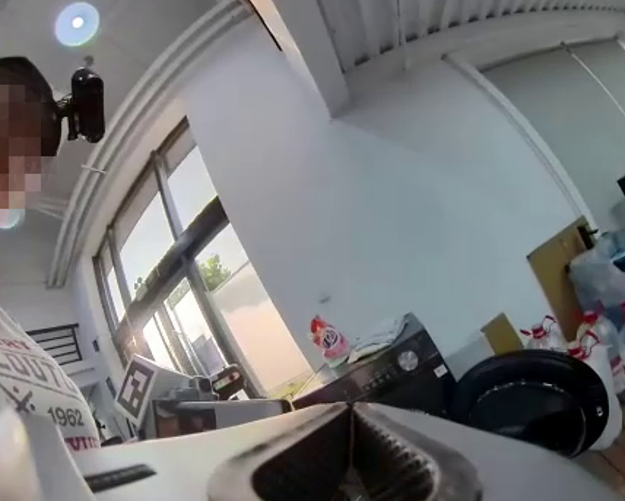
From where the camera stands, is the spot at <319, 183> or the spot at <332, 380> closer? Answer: the spot at <332, 380>
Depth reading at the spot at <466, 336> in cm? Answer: 112 centimeters
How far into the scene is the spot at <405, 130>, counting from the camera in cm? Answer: 147 centimeters
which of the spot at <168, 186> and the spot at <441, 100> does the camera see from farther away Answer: the spot at <168, 186>
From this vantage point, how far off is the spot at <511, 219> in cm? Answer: 111 centimeters
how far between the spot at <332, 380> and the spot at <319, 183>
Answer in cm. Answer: 135 centimeters
